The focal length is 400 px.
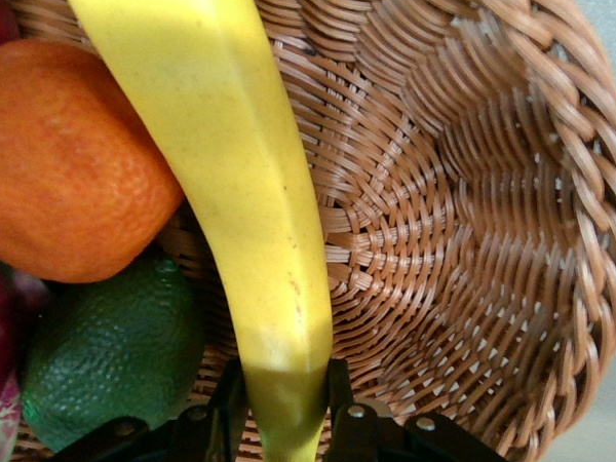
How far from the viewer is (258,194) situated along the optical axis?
109mm

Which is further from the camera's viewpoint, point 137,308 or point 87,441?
point 137,308

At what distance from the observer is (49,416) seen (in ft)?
0.47

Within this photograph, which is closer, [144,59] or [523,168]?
[144,59]

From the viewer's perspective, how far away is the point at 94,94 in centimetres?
11.0

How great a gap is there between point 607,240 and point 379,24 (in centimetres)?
8.8

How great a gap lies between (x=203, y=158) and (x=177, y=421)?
0.08 meters

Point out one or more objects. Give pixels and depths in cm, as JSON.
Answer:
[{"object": "dark green fruit", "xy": [111, 348], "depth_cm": 14.1}]

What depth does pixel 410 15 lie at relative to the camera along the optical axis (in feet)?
0.37

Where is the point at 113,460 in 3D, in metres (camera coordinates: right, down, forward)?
(-0.049, 0.058, 0.099)

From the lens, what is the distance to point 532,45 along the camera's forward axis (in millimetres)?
85

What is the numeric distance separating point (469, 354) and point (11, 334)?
17.4cm

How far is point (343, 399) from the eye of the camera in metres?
0.13

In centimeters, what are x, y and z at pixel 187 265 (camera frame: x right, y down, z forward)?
(-5.4, 1.5, 17.9)

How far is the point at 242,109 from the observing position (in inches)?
3.82

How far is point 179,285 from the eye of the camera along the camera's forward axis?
0.16m

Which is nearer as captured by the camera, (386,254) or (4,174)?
(4,174)

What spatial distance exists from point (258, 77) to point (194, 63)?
0.01 metres
